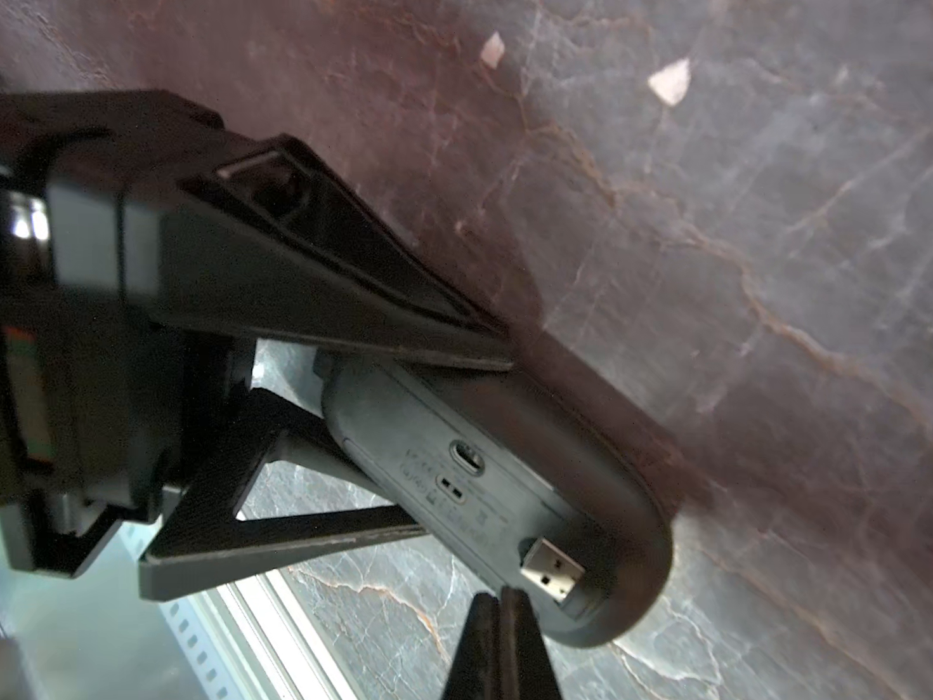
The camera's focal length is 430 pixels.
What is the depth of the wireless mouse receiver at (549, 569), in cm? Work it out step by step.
True size: about 1.4 cm
Edge pixels: (527, 552), (573, 587)
Apparent size = sqrt((573 - 527)^2 + (587 - 552)^2) = 58 px
Distance = focal length * true size / apparent size = 430 * 1.4 / 58 = 10.4 cm
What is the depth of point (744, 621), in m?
0.112
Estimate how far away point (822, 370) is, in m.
0.095
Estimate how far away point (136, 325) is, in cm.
7.8
